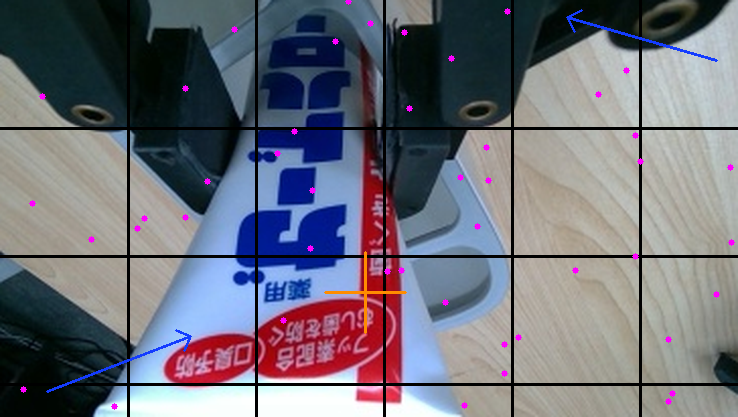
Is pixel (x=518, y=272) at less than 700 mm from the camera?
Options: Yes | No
Yes
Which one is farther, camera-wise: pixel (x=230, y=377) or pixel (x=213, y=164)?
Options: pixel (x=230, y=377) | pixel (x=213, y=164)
pixel (x=213, y=164)
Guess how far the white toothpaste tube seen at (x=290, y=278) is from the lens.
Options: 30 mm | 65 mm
65 mm
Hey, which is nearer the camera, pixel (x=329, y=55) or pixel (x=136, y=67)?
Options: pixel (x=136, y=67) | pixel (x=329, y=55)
pixel (x=136, y=67)
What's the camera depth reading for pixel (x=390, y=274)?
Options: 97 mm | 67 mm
67 mm
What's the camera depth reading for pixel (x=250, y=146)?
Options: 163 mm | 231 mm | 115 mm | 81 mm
81 mm
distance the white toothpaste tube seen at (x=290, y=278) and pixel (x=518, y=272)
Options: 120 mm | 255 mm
255 mm
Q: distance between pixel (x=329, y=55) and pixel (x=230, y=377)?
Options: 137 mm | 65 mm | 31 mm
65 mm
